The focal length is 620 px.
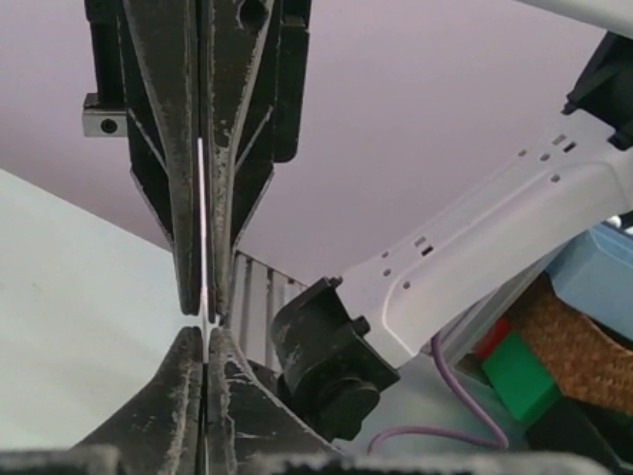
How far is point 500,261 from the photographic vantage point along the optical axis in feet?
1.357

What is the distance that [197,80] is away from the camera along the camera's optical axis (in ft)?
0.553

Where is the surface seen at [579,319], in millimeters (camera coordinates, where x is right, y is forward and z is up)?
(289, 739, -93)

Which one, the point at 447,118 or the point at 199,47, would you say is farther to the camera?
the point at 447,118

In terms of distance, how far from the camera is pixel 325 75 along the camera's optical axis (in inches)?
26.74

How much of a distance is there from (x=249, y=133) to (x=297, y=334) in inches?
10.32

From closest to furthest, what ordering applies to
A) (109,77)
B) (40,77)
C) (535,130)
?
(109,77), (40,77), (535,130)

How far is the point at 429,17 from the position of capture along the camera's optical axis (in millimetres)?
661

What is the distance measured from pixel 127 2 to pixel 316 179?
0.571 meters

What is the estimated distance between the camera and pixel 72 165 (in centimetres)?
69.8

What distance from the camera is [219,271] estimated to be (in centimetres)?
16.2

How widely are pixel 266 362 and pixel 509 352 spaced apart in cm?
35.7

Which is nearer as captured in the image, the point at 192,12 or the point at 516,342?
the point at 192,12

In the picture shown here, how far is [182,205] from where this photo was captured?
16.2 cm

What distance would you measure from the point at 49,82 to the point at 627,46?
544mm

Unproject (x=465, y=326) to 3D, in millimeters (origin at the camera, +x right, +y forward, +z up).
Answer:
(184, 818, -115)

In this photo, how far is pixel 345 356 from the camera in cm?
41.2

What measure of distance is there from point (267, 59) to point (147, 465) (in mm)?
158

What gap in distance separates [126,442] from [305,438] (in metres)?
0.024

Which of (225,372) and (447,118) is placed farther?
(447,118)

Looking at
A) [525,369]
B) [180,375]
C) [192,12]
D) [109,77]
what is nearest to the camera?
[180,375]

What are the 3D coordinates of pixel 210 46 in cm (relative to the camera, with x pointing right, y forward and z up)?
(-2.9, 16.8, 5.2)

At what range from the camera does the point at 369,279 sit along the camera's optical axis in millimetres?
436
